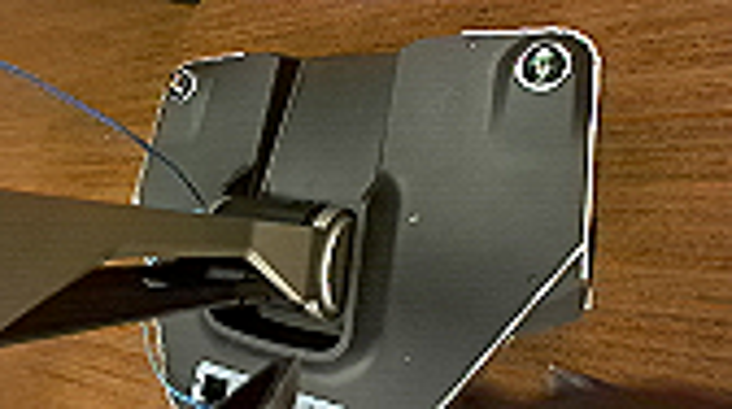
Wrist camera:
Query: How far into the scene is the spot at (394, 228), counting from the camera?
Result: 17.9 inches.
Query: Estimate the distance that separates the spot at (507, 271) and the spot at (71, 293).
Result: 14.5 inches.
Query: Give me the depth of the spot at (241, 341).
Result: 19.8 inches.
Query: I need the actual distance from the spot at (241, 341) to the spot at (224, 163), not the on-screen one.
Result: 10.0 inches.
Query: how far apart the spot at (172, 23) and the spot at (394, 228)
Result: 32.0 inches.
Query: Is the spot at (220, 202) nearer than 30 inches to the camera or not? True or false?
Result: True.
